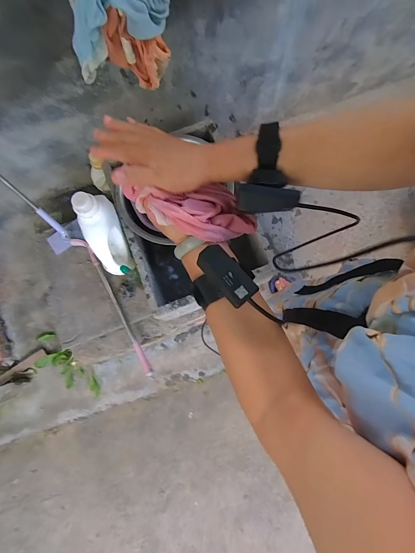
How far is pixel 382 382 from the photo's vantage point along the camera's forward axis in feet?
0.708

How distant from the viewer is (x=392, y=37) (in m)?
1.210

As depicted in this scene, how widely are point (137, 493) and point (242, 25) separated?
187.7 centimetres

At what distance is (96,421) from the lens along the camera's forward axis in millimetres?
1349

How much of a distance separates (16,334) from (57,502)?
79.2 centimetres

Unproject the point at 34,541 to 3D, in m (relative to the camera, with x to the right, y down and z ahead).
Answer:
(-0.778, 1.193, 1.274)

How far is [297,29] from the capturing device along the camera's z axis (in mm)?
1000

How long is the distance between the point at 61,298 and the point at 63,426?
0.674m

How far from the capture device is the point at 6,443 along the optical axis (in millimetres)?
1341

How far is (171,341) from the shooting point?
1.389 m

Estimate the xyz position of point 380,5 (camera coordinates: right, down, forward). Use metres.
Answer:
(0.637, -0.998, 1.042)

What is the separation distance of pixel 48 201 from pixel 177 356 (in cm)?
98.9

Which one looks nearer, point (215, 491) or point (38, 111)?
point (38, 111)

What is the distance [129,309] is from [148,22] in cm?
87.2

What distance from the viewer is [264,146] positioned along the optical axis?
1.025 feet

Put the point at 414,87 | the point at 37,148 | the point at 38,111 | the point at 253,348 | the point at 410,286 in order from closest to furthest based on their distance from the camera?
the point at 410,286 → the point at 253,348 → the point at 38,111 → the point at 37,148 → the point at 414,87

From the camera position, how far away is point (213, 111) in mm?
1226

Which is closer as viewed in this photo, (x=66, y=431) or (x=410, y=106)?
(x=410, y=106)

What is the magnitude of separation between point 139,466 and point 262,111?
1763 mm

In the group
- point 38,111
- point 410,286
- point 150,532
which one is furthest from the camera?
point 150,532

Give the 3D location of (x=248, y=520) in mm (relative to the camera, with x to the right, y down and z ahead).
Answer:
(181, 1088, 1261)

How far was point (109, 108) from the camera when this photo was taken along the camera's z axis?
1.013 meters

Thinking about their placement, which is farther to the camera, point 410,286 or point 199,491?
point 199,491
